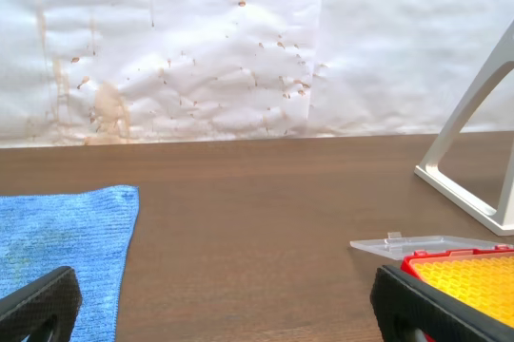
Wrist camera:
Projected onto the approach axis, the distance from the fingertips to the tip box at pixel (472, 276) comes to 5.1 in.
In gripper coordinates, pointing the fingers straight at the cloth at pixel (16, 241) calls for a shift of 9.7 in to the left and 6.2 in down.
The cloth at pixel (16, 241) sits 13.9 in from the gripper's fingertips.
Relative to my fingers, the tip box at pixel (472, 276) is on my right.
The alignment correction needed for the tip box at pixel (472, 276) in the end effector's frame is 8.0 in to the right and 4.6 in down.
